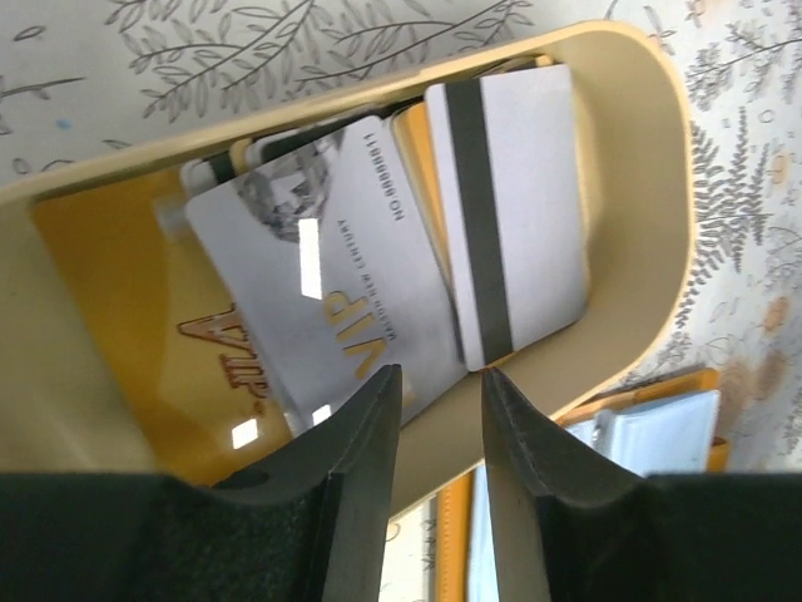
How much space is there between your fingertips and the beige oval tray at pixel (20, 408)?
0.098 meters

